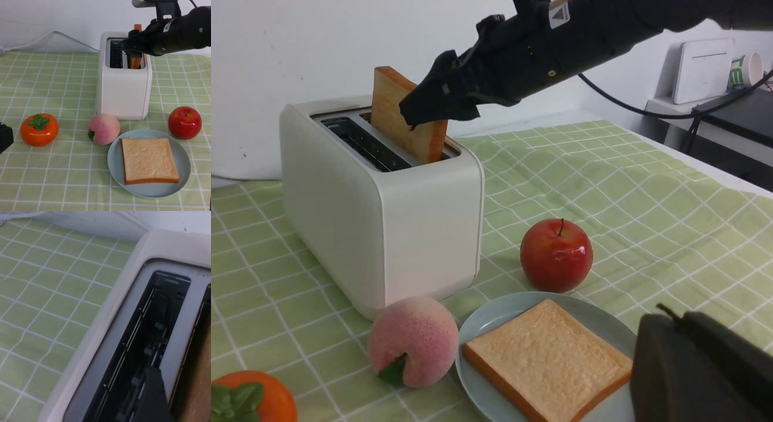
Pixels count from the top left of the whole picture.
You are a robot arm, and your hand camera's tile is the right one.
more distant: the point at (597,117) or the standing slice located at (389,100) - The point at (597,117).
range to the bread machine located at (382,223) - 430 mm.
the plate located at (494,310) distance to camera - 526 mm.
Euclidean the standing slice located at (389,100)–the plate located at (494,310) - 233 mm.
